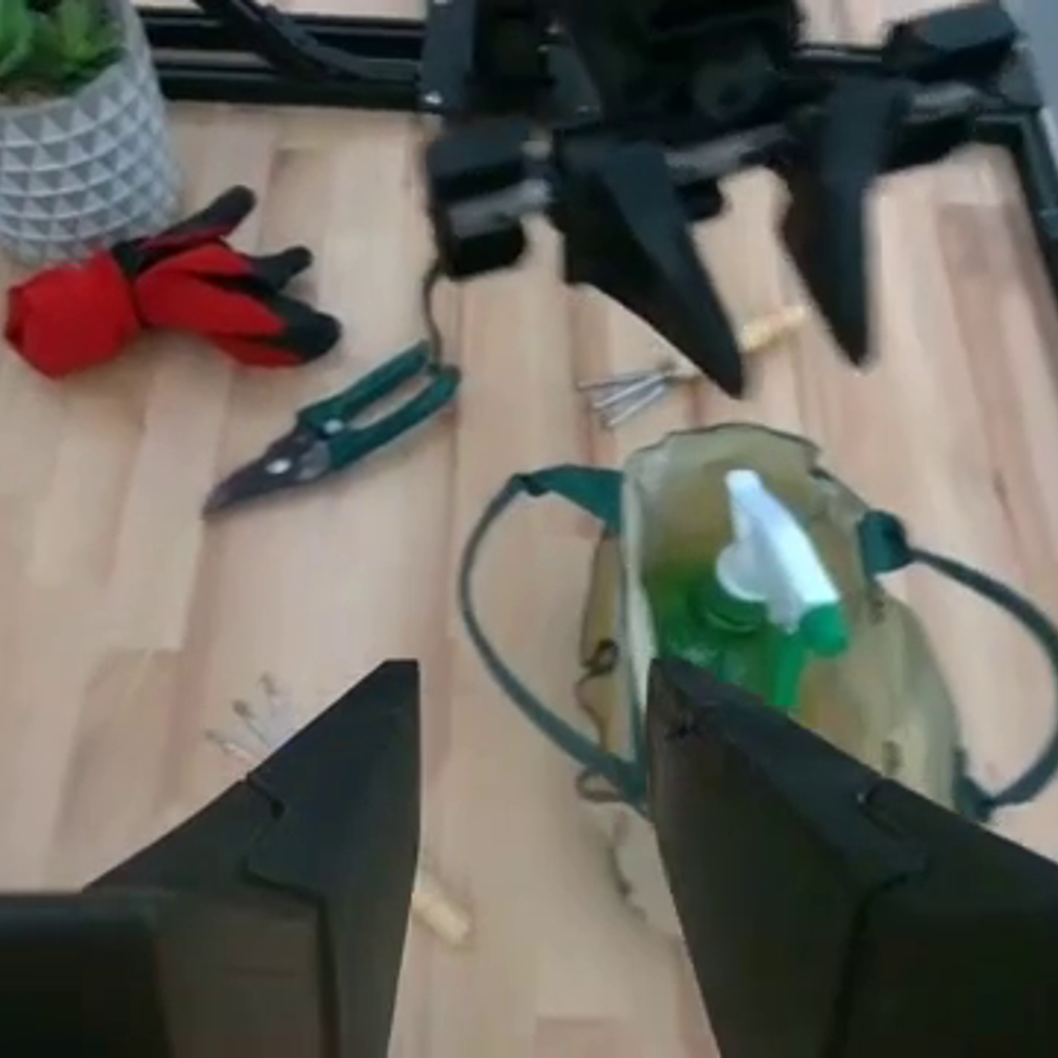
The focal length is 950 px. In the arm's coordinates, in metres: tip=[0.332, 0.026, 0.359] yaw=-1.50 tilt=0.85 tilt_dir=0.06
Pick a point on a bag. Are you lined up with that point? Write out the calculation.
Bag: at (874, 692)
Where the gripper would land if lowered straight down: (458, 955)
Error right in the picture ~ 0.168 m
Error up in the picture ~ 0.092 m
Picture right, in the arm's axes = (cos(yaw), sin(yaw)) = (cos(-1.50), sin(-1.50)) = (0.071, -0.997)
Picture up, in the arm's axes = (-sin(yaw), cos(yaw)) = (0.997, 0.071)
Move = error right * picture right + error up * picture up = 0.168 * (0.071, -0.997) + 0.092 * (0.997, 0.071) = (0.104, -0.161) m
Goal = tip + move = (0.332, 0.026) + (0.104, -0.161) = (0.436, -0.135) m
Length of the move = sqrt(0.104**2 + (-0.161)**2) = 0.192 m
Lined up (within 0.02 m)? 0.192 >= 0.02, so no
